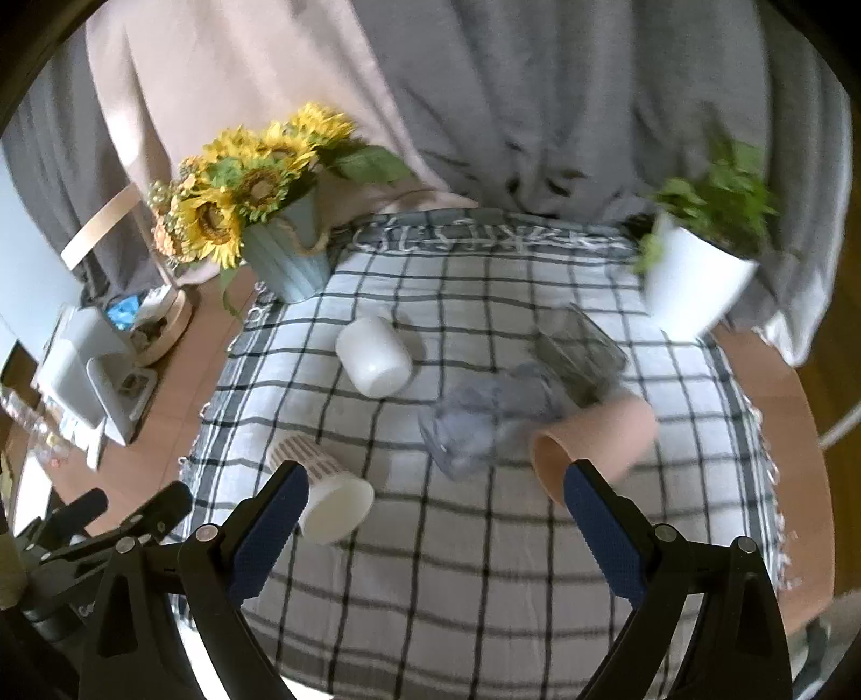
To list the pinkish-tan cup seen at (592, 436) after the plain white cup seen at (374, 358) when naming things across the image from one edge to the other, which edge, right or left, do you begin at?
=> left
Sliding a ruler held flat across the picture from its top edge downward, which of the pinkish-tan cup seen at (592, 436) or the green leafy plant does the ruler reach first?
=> the green leafy plant
